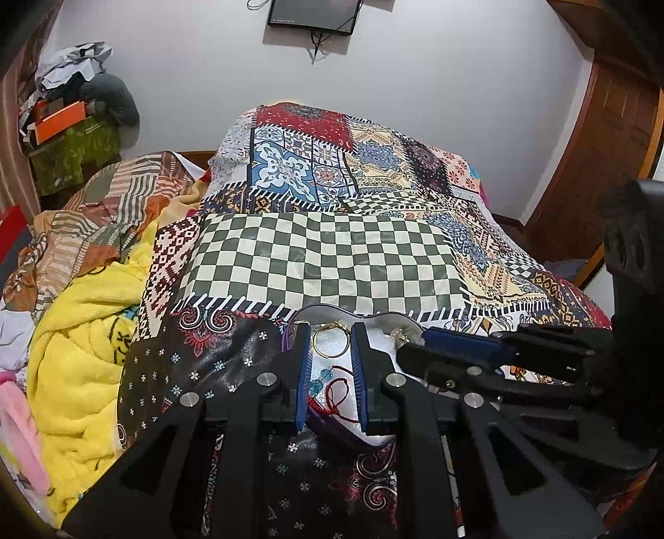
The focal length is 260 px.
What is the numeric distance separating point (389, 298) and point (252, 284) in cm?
11.4

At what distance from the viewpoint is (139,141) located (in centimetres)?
102.2

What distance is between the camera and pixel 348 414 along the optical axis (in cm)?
13.1

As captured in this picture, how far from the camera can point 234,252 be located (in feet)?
0.660

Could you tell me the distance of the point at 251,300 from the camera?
0.180 meters

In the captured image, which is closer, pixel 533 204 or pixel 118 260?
pixel 118 260

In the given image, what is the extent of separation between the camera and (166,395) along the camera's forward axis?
0.409 feet

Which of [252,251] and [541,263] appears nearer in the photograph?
[252,251]

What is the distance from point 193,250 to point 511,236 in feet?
7.486

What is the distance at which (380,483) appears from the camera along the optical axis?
0.110m

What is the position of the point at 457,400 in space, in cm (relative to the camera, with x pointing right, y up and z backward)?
(4.1, -4.4, -6.8)

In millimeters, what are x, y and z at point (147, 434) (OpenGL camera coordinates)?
(-52, -47, -45)

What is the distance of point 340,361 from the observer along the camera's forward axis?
15.3cm

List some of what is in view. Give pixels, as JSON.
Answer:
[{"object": "gold ring", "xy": [329, 342]}, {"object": "yellow blanket", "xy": [83, 357]}]

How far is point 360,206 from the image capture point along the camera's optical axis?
419 millimetres

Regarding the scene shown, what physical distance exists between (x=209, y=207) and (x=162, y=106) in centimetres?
117.5

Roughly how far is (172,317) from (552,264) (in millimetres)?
2057
